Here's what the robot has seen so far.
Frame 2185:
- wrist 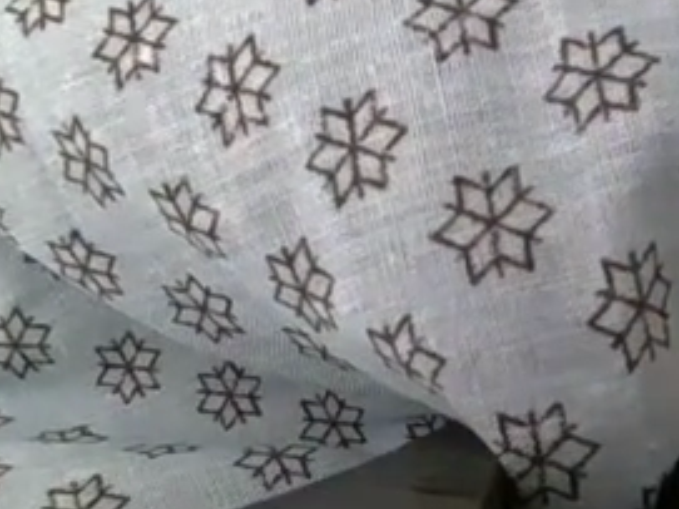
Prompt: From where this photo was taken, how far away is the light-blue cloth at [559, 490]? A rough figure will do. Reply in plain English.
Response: The camera is 75 millimeters from the light-blue cloth at [559, 490].

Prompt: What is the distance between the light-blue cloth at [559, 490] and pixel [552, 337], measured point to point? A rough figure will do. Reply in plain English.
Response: Approximately 16 millimeters.

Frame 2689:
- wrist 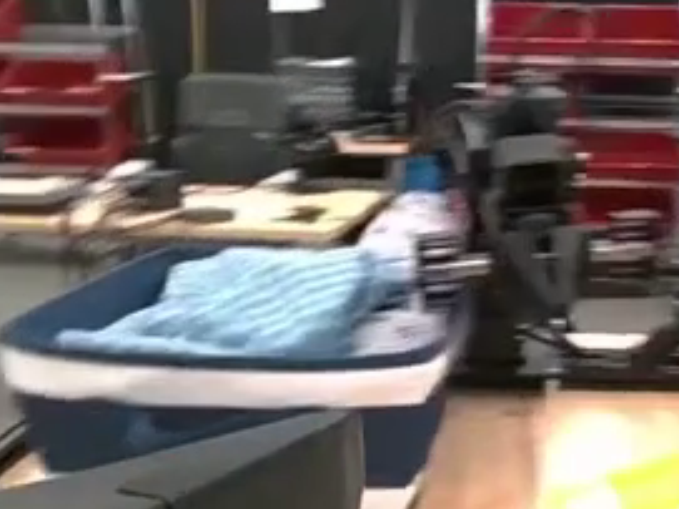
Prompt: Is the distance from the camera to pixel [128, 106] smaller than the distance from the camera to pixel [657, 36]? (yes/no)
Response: no

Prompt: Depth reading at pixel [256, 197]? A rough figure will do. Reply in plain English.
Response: 2407 millimeters.

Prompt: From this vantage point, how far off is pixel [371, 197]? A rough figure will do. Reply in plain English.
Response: About 2377 millimeters from the camera.

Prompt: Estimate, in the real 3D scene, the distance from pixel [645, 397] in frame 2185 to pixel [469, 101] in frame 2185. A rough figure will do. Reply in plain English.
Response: Roughly 31 millimeters.

